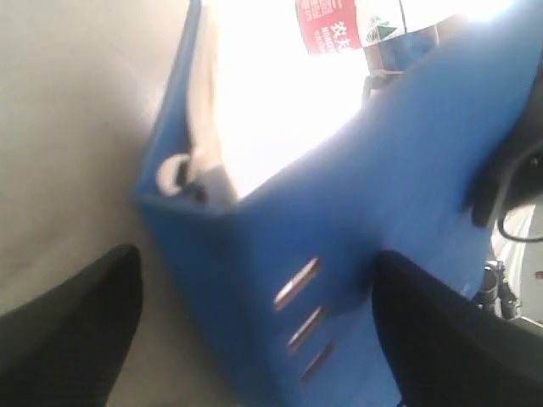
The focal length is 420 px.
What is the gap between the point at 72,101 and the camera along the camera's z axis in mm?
154

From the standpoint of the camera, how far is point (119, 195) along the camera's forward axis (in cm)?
16.4

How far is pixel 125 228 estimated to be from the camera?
0.532 ft

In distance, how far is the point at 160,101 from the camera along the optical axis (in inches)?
8.11

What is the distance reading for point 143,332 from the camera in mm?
158

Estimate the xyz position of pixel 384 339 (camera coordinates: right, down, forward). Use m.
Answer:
(0.030, 0.041, 0.110)

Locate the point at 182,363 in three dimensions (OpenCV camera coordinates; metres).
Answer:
(-0.036, 0.074, 0.174)

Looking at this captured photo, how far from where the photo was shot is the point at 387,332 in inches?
4.26

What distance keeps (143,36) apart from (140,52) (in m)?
0.012

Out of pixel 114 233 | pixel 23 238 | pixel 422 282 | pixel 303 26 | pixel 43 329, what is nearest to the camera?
pixel 43 329

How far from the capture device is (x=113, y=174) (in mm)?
164

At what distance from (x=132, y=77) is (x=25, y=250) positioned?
0.313 ft

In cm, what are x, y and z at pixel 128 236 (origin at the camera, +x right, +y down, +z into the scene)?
(-5.5, 2.0, 16.3)

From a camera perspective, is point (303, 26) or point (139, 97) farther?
point (303, 26)

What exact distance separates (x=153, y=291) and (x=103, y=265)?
2.73 inches

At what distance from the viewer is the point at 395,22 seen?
37.4 cm

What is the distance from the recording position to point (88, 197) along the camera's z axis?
150 mm

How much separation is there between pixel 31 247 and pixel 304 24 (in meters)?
0.330

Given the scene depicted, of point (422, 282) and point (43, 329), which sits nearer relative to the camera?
point (43, 329)

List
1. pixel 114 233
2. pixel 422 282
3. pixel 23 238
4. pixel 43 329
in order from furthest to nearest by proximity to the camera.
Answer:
1. pixel 114 233
2. pixel 23 238
3. pixel 422 282
4. pixel 43 329

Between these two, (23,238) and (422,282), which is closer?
(422,282)

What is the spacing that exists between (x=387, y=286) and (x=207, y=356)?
0.111 m

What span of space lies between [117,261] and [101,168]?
0.064m
